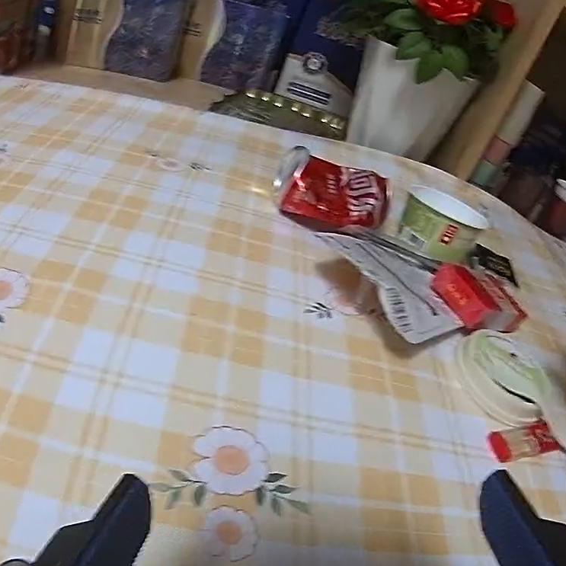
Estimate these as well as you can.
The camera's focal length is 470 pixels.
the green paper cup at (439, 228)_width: 7.4 cm.
